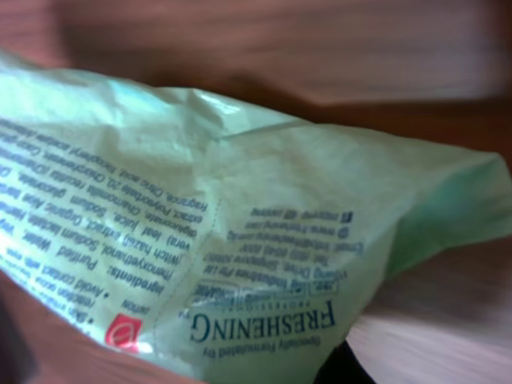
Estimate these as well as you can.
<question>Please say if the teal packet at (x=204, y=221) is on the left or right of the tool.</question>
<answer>Left.</answer>
